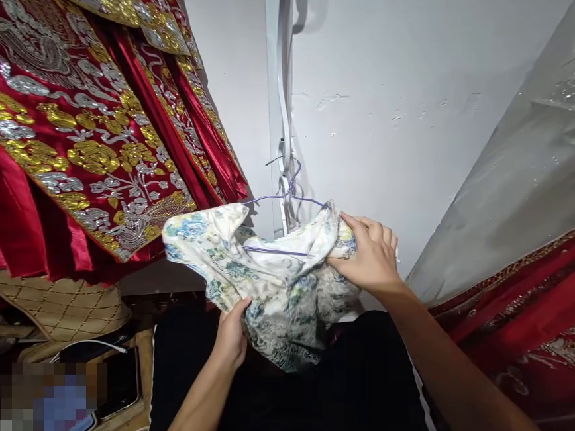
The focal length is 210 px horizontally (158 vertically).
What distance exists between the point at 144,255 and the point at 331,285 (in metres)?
0.332

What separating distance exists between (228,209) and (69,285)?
34.8 centimetres

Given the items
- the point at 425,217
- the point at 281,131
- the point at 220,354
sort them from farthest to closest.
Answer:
1. the point at 425,217
2. the point at 281,131
3. the point at 220,354

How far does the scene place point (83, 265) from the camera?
253 millimetres

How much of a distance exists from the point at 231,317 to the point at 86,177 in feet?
1.058

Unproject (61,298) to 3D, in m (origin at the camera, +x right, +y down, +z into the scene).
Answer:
(-0.427, 0.208, 0.372)

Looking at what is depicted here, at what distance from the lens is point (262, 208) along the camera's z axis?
0.804 m

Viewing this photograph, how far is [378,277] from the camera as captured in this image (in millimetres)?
295

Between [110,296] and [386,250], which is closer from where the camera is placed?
[386,250]

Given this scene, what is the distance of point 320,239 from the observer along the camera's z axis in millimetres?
335

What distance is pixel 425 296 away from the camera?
80.8 centimetres

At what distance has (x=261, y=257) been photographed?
36.2 centimetres

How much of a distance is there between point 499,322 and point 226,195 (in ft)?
2.174

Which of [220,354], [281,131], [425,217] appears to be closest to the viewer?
[220,354]

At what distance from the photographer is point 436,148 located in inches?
18.13

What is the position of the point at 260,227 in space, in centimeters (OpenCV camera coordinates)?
(-11.4, 6.7, 85.7)

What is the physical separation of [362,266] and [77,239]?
376mm

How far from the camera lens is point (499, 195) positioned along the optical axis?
509 millimetres

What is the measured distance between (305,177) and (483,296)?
515mm

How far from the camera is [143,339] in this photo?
578mm

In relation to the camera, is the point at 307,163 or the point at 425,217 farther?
the point at 425,217

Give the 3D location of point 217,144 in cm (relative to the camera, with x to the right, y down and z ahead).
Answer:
(-16.9, -22.6, 48.1)

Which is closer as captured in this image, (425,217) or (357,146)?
(357,146)
